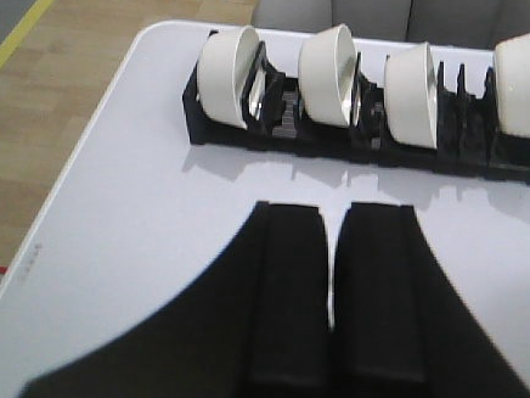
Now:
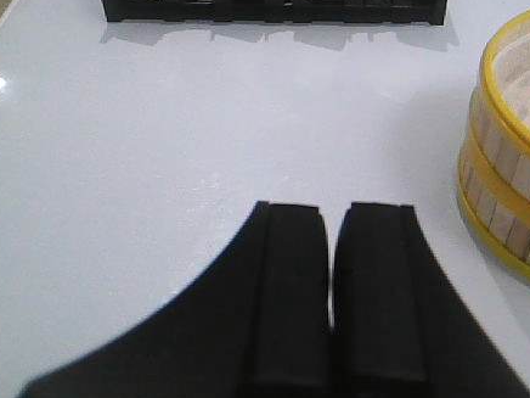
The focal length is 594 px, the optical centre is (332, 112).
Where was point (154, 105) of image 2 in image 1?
hidden
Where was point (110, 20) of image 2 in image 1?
[193, 141]
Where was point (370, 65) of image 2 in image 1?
[456, 237]
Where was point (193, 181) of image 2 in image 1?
hidden
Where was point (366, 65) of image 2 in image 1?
[452, 237]
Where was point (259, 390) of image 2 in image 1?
on the gripper
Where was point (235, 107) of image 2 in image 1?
hidden
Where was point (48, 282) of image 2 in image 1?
out of view
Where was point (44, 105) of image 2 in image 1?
[120, 254]
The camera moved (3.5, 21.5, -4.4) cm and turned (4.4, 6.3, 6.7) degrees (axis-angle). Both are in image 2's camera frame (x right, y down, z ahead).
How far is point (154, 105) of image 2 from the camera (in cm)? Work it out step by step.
Match in image 1: hidden, so can't triangulate
Depth by eye ≈ 59.3 cm
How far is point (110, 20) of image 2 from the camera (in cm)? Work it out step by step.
Match in image 1: (193, 141)
Lens distortion: small
Corrected for the turn = (193, 141) rotated by (-4.4, -6.3, -6.7) degrees = (128, 209)
Disparity in y = 209 − 20 = 189 px
Pixels from centre = 209 − 112 = 97 px
Depth = (focal length × move down − pixels from centre × move ahead) / disparity = (594 × 21.5 − 97 × (-4.4)) / 189 = (12771 − (-426.8)) / 189 = 13197.8 / 189 = 69.8 cm
